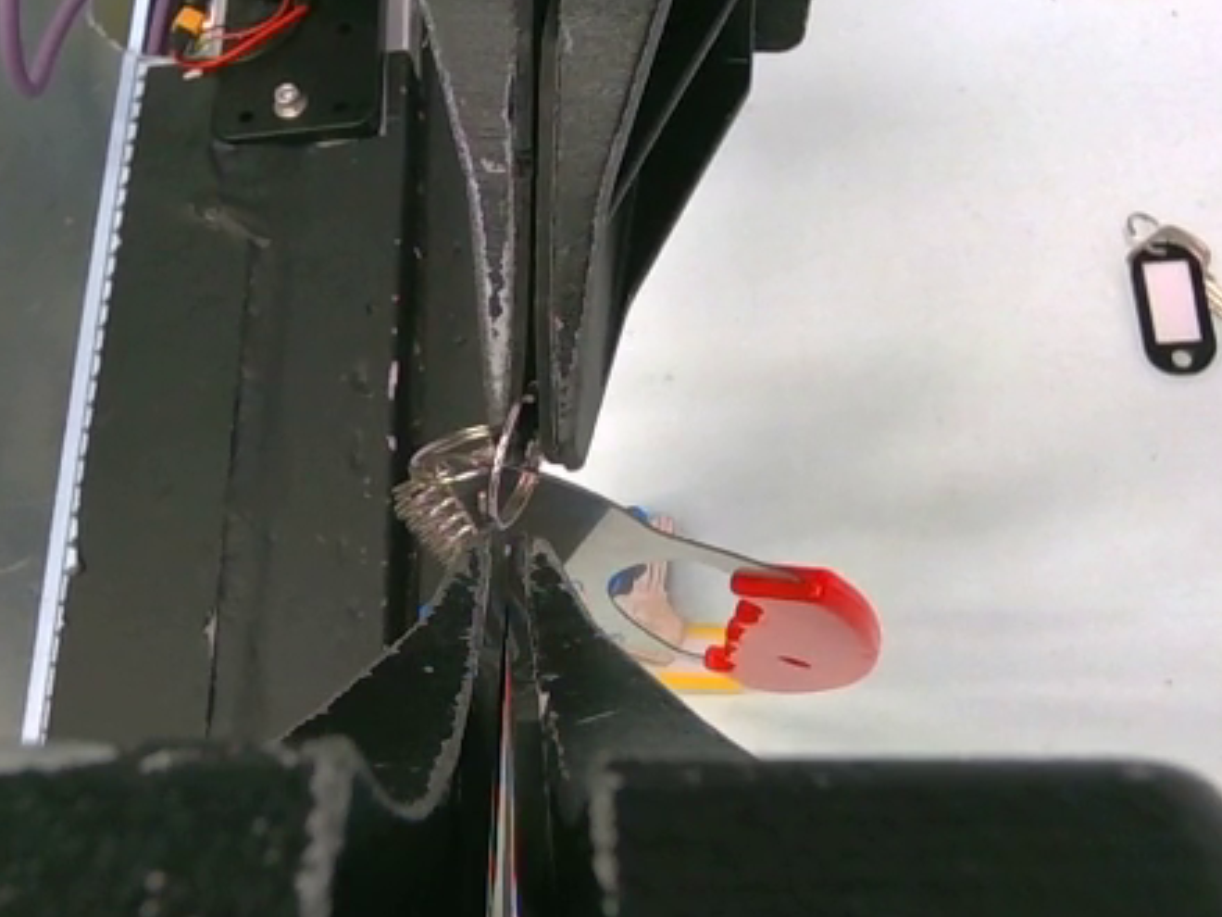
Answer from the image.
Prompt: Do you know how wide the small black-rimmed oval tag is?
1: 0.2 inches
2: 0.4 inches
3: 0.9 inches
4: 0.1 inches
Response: 3

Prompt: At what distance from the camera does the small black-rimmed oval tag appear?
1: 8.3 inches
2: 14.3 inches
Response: 2

